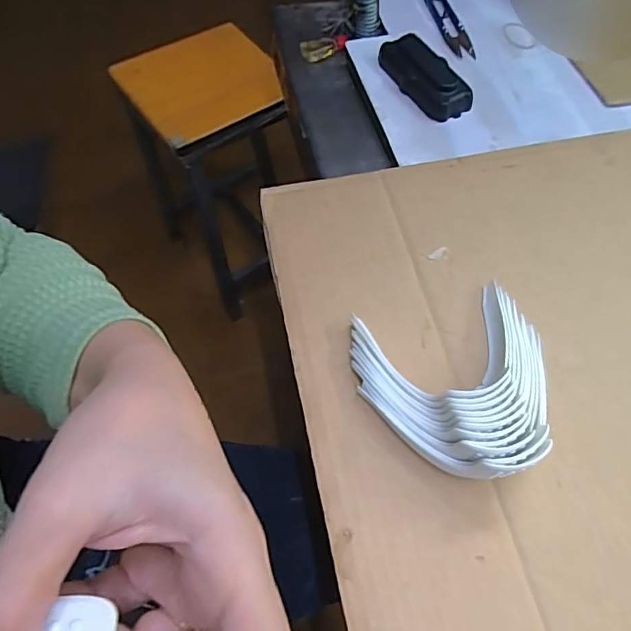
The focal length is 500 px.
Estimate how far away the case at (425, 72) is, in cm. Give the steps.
Edges: (385, 41), (460, 116)
Physical span ~ 10.7 cm
Apparent span = sqrt((460 - 385)**2 + (116 - 41)**2) = 106 px
Depth = focal length * physical span / apparent span = 500 * 10.7 / 106 = 50.5 cm
